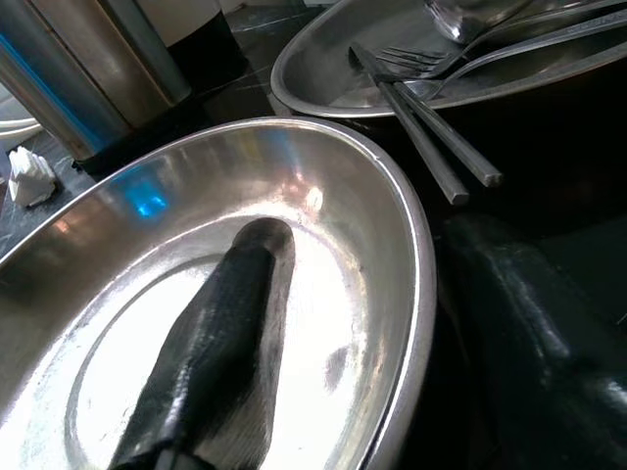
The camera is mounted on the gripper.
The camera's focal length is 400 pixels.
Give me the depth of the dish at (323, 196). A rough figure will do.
About 15 cm.
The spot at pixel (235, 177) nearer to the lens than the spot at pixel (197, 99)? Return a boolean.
True
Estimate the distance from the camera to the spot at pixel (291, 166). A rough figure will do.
About 16 cm.
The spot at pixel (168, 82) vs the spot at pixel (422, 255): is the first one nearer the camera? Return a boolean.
False
